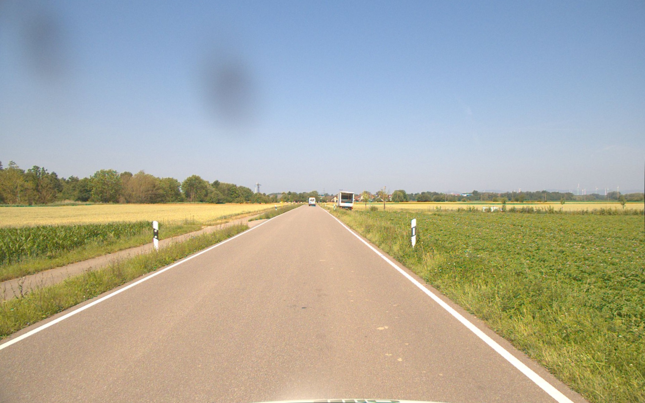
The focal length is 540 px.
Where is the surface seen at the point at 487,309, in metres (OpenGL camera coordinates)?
(2.14, -1.42, -7.25)

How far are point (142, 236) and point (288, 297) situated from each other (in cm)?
2121

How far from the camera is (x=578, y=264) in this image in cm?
1390

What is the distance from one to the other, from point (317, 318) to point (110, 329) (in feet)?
8.51

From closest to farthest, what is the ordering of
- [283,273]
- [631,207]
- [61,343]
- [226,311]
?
1. [61,343]
2. [226,311]
3. [283,273]
4. [631,207]

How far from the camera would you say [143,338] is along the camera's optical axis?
20.6 ft

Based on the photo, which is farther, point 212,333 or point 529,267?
point 529,267

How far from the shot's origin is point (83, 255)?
61.1 feet

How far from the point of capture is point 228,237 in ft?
78.0

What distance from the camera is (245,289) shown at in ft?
31.2

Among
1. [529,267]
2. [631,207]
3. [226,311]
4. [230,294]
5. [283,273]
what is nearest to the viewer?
[226,311]

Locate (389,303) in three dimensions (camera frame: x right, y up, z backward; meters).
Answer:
(0.93, -1.51, -8.18)

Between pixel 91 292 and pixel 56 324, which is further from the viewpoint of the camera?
pixel 91 292

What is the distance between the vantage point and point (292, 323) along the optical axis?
6.80 meters

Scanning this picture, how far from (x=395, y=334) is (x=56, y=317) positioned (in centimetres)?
488

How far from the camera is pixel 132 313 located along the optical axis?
7.74 m

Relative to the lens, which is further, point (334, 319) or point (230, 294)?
point (230, 294)

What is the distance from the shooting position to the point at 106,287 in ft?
32.5

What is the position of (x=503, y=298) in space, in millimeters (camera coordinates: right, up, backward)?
(2395, -1309, -7416)

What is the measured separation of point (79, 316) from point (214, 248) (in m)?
11.1

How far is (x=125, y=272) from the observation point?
36.2ft

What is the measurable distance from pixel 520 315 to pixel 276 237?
1709 cm

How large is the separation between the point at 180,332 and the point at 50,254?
14.2 m
